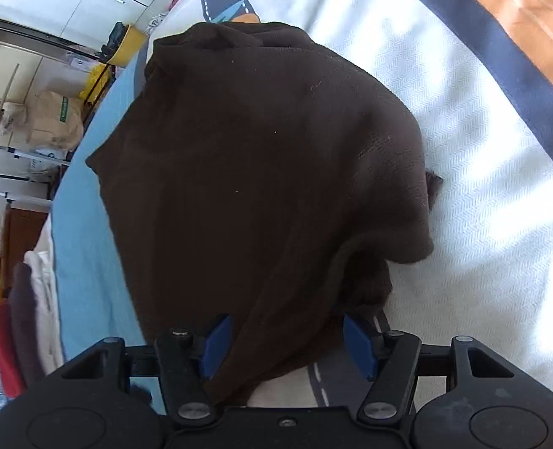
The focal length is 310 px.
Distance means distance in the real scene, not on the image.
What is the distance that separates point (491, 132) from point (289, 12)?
206 mm

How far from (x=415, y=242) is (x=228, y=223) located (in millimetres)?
125

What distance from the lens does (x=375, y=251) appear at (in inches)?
6.24

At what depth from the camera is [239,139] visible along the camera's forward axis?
21.7 centimetres

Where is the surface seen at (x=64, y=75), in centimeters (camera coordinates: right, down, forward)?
(-127.6, -92.4, 141.4)

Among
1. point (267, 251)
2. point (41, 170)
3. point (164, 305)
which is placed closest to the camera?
point (267, 251)

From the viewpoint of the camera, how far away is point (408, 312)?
0.525 ft

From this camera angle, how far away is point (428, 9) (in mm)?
168

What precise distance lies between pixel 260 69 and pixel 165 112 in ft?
0.426

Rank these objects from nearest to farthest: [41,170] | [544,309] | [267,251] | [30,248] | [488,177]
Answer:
[544,309] → [488,177] → [267,251] → [30,248] → [41,170]

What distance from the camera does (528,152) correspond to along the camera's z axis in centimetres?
12.7

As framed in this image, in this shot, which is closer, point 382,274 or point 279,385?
point 382,274

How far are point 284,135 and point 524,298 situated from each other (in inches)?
6.64

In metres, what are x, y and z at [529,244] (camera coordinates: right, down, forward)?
(0.131, 0.007, 0.123)

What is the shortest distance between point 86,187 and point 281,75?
1.513ft

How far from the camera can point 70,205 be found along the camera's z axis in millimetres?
562

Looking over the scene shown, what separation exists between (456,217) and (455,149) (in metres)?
0.040

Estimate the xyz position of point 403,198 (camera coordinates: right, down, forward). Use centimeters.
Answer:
(6.3, -1.4, 14.7)

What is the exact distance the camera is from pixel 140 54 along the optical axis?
1.457ft

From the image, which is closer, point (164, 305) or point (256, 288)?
point (256, 288)

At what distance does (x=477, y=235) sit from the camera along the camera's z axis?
14.2 centimetres

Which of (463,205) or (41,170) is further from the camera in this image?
(41,170)

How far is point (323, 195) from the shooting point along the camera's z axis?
0.561 ft
